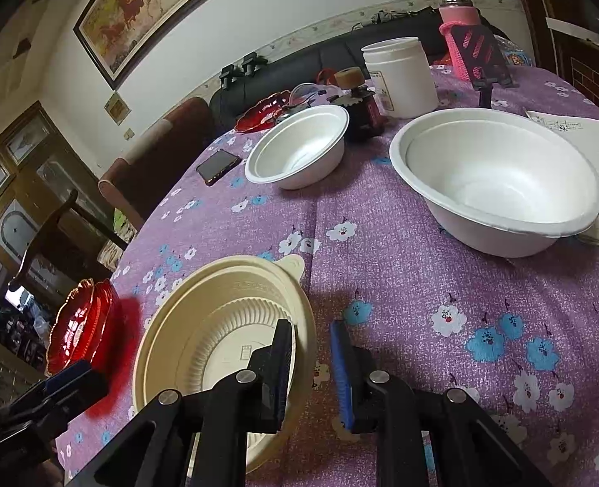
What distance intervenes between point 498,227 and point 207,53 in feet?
6.490

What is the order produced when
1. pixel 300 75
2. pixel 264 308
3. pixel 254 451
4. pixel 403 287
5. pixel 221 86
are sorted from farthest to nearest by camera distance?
pixel 221 86
pixel 300 75
pixel 264 308
pixel 403 287
pixel 254 451

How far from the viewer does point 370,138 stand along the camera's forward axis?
28.6 centimetres

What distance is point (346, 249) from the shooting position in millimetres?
194

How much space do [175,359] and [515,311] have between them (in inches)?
9.40

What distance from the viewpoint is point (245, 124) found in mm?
577

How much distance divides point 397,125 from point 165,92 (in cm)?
212.4

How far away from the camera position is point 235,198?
34.7cm

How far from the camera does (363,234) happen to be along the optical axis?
0.196m

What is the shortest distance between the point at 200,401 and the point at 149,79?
2373 mm

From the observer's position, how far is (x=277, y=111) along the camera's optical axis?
1.814 feet

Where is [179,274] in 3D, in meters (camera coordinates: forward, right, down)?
(0.290, -0.148, 0.036)

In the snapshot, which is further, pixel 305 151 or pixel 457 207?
pixel 305 151

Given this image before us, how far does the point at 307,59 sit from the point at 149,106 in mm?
1506

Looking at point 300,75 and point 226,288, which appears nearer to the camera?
point 226,288

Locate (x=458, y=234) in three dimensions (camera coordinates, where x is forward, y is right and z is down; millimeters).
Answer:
(133, 95, -7)

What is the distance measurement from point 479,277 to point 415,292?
0.144 ft

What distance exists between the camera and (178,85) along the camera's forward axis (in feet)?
5.156

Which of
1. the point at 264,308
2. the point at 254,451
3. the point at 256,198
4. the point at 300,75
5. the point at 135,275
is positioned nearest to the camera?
the point at 254,451

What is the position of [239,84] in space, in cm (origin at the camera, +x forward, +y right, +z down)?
(134.5, -38.0, -99.4)

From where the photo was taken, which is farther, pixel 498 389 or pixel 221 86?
pixel 221 86

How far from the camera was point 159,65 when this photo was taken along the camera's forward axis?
55.92 inches

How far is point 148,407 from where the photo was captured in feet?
0.189
